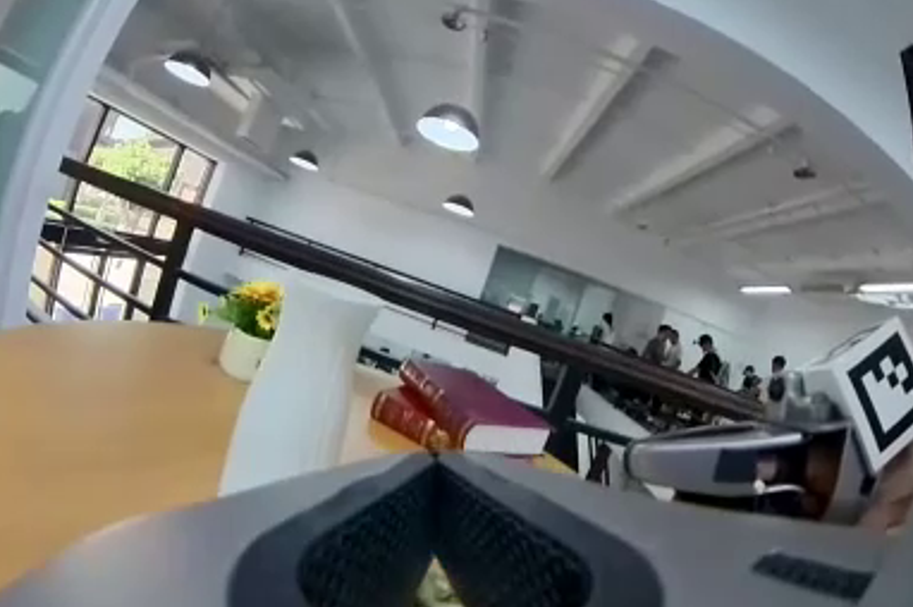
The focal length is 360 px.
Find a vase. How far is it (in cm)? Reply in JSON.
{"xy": [290, 390], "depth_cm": 23.4}
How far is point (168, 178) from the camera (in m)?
4.744
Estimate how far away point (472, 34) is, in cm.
311.3
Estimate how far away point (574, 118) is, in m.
4.180
